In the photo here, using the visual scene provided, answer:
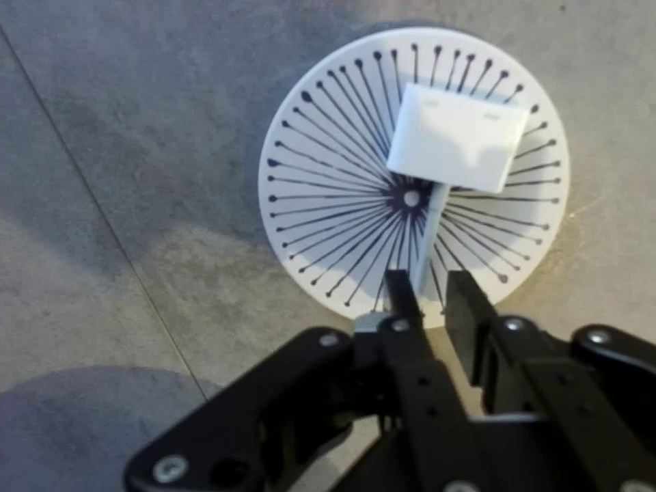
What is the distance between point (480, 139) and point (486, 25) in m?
0.04

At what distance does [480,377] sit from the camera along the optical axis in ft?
0.46

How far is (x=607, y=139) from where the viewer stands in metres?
0.16

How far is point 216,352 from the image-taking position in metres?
0.21

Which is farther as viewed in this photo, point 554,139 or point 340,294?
point 340,294

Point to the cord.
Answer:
(458, 139)

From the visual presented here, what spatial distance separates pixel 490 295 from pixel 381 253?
0.138 ft

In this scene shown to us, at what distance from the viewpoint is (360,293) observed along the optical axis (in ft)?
0.60

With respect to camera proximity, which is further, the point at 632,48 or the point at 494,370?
the point at 632,48

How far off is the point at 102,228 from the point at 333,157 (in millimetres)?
92

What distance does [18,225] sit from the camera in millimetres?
191

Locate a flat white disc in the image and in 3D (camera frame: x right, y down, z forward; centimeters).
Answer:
(333, 206), at (0.2, -1.4, 17.0)

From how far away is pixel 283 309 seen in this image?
19.7 centimetres

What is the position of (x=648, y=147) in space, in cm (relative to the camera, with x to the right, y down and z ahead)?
(10.5, -3.2, 16.3)

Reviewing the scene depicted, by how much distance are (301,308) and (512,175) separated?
9.2cm

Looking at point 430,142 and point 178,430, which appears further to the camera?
point 430,142

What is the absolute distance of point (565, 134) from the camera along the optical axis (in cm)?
16.4

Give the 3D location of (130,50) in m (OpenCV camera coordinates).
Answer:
(-0.064, -0.063, 0.163)

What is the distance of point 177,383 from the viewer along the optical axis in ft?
0.71
